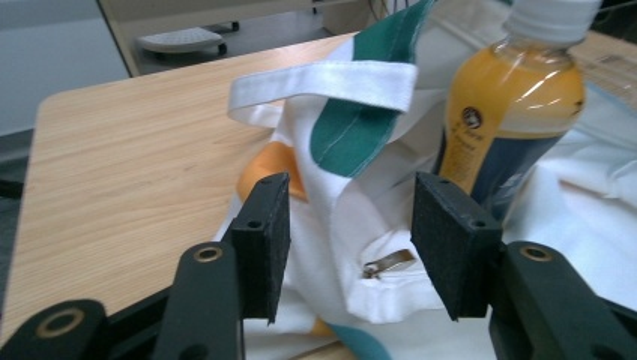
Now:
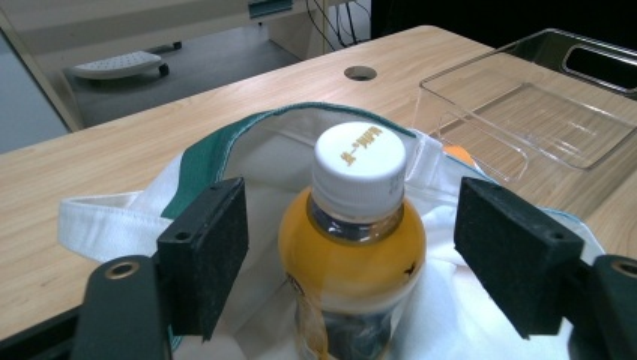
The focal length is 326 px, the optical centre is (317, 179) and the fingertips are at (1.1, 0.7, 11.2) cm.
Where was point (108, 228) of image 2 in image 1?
[312, 73]
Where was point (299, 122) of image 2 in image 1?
[463, 11]
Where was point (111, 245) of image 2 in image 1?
[319, 82]
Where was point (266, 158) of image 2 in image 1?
[422, 48]
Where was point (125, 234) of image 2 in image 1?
[330, 75]
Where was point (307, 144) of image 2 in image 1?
[459, 37]
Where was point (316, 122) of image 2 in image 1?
[478, 11]
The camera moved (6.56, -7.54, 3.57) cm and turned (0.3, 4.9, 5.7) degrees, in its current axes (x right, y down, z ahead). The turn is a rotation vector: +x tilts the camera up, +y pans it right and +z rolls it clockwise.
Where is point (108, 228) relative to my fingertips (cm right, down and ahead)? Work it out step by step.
In image 1: (312, 73)
Lens distortion: small
Corrected for the turn = (312, 73) rotated by (-0.3, -4.9, -5.7) degrees = (274, 77)
Shift in x = 274 - 108 = 166 px
Pixels from centre = 274 - 317 = -43 px
Depth = (focal length × move right - pixels from centre × move ahead) / shift = (326 × 6.56 - (-43) × 3.57) / 166 = (2138.56 - (-153.51)) / 166 = 2292.07 / 166 = 13.8 cm
Right of the camera = (x - centre x) × depth / focal length = (108 - 317) × 13.8 / 326 = -8.8 cm
Down from the camera = (y - centre y) × depth / focal length = (228 - 179) × 13.8 / 326 = 2.1 cm
From the fingertips = (right, down, depth) - fingertips = (-8.8, 2.1, 13.8) - (1.1, 0.7, 11.2) = (-9.9, 1.4, 2.6) cm
Between the fingers? no
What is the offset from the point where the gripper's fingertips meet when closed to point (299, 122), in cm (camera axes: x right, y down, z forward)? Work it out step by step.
In image 1: (463, 11)
Lens distortion: small
Corrected for the turn = (463, 11) rotated by (-0.3, -4.9, -5.7) degrees = (414, 7)
Shift in x = 414 - 299 = 115 px
Pixels from centre = 414 - 317 = 97 px
Depth = (focal length × move right - pixels from centre × move ahead) / shift = (326 × 6.56 - 97 × 3.57) / 115 = (2138.56 - 346.29) / 115 = 1792.27 / 115 = 15.6 cm
Right of the camera = (x - centre x) × depth / focal length = (299 - 317) × 15.6 / 326 = -0.9 cm
Down from the camera = (y - centre y) × depth / focal length = (122 - 179) × 15.6 / 326 = -2.7 cm
From the fingertips = (right, down, depth) - fingertips = (-0.9, -2.7, 15.6) - (1.1, 0.7, 11.2) = (-2.0, -3.4, 4.4) cm
Between the fingers? no
